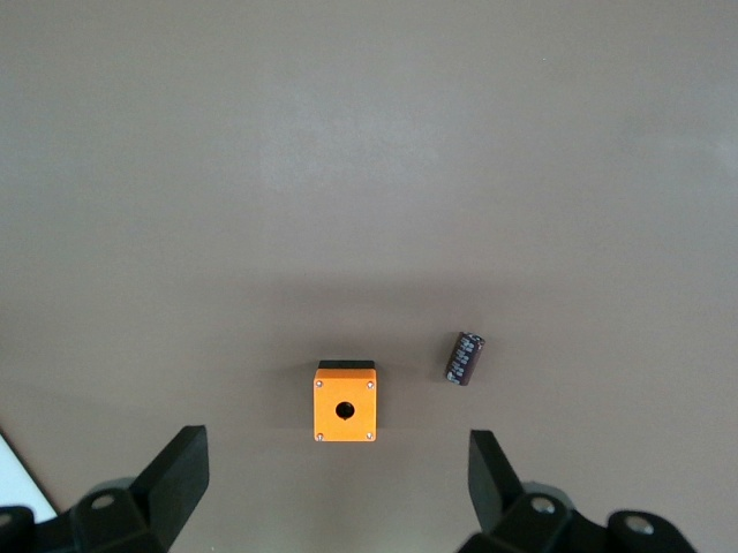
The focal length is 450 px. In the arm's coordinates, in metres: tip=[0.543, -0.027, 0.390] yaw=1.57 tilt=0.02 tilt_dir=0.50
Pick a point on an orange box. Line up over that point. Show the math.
Orange box: pixel (344, 385)
Spot straight below the gripper: (356, 284)
Error right in the image: about -0.015 m
Error up in the image: about -0.109 m
Image right, in the arm's axes = (cos(yaw), sin(yaw)) = (cos(1.57), sin(1.57)) = (0.001, 1.000)
Image up, in the arm's axes = (-sin(yaw), cos(yaw)) = (-1.000, 0.001)
Move = error right * image right + error up * image up = -0.015 * (0.001, 1.000) + (-0.109) * (-1.000, 0.001) = (0.109, -0.015) m
Target = tip + move = (0.543, -0.027) + (0.109, -0.015) = (0.652, -0.042) m
Distance to move = sqrt(0.109^2 + (-0.015)^2) = 0.110 m
Lined up already (within 0.02 m)? 0.110 >= 0.02, so no
